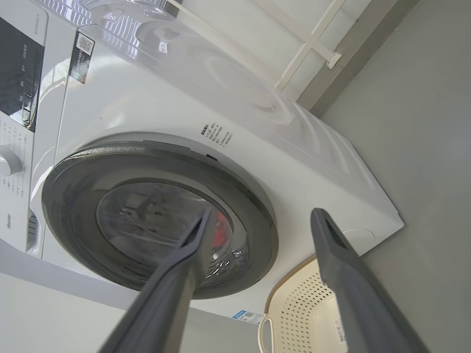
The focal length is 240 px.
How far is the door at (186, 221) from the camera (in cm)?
45.2
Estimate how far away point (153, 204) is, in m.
0.51
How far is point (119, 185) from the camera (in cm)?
44.8
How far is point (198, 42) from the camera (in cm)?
61.9
